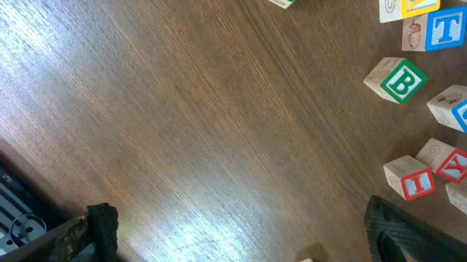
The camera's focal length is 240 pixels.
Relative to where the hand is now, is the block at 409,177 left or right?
Right.
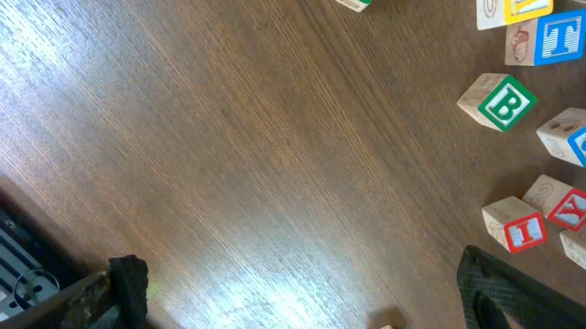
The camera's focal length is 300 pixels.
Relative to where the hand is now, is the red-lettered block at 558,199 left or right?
Right.
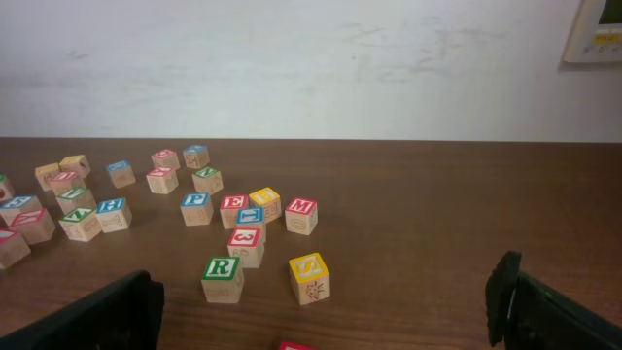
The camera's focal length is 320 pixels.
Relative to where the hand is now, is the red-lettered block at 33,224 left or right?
Left.
